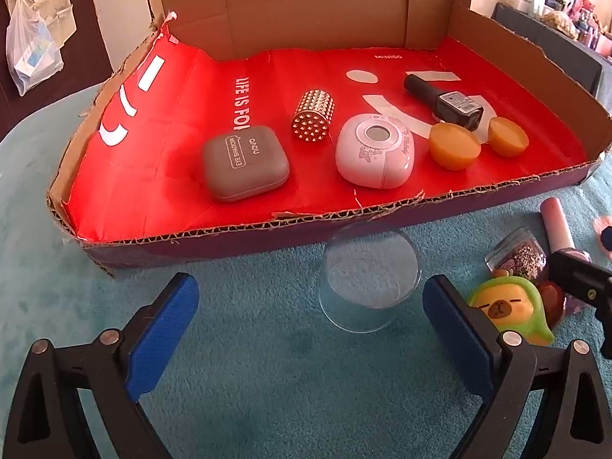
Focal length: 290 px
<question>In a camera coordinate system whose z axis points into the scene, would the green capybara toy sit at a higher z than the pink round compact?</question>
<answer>No.</answer>
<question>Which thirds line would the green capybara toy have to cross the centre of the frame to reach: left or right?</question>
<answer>Left.</answer>
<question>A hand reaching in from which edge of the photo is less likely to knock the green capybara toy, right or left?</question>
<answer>Left.</answer>
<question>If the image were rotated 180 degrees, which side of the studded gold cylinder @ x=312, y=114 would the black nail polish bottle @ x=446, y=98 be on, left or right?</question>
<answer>Left.</answer>
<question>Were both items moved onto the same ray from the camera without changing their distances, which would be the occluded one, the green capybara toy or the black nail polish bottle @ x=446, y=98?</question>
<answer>The black nail polish bottle.</answer>
